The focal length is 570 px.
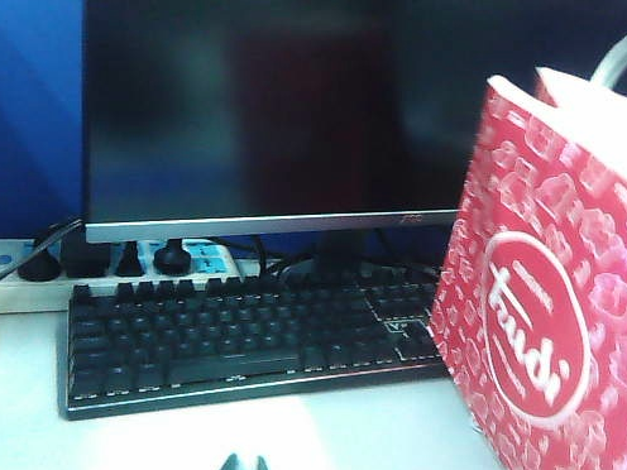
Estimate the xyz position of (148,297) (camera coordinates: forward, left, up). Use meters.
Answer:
(0.547, 0.158, -0.060)

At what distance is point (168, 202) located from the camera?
1.493 feet

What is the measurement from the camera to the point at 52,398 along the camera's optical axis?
46.4cm

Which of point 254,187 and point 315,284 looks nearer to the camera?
point 254,187

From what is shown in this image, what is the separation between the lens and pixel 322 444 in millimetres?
472

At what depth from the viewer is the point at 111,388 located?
449 millimetres

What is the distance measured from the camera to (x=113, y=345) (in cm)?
48.3

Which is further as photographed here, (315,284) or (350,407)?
(315,284)

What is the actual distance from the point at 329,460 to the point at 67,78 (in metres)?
0.440

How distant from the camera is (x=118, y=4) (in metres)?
0.377

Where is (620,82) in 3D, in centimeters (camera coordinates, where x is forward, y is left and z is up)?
(62.3, -32.7, 16.3)

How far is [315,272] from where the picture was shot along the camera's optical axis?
620 mm

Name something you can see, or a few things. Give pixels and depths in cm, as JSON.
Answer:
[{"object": "white power strip", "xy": [32, 297], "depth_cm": 54.6}]

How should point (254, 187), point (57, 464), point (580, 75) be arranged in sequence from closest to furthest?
point (57, 464) → point (254, 187) → point (580, 75)

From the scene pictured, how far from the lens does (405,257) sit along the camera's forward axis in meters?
0.676

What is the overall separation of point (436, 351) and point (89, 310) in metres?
0.328

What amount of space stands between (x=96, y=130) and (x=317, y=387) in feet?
0.949

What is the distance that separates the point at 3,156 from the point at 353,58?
0.377 metres
